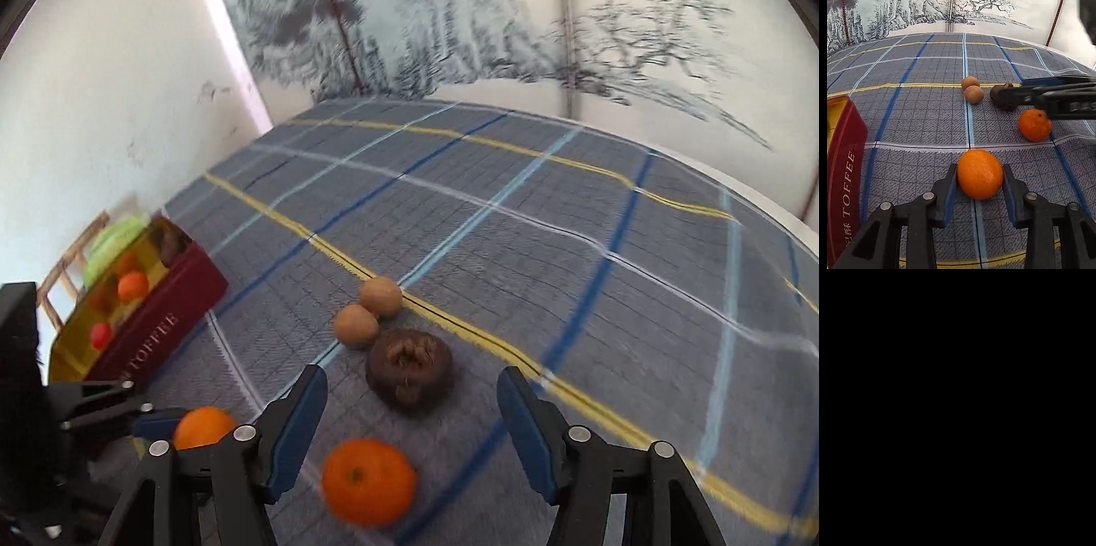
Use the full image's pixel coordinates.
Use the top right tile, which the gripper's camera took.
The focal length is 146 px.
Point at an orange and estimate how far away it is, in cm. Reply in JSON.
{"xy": [980, 174], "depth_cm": 9.4}
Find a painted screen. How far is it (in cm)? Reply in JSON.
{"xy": [981, 6], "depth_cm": 44.6}
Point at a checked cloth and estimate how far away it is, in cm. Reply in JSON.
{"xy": [924, 122], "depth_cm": 15.6}
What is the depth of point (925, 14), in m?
0.43
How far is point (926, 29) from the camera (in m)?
0.48
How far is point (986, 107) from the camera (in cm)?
18.5
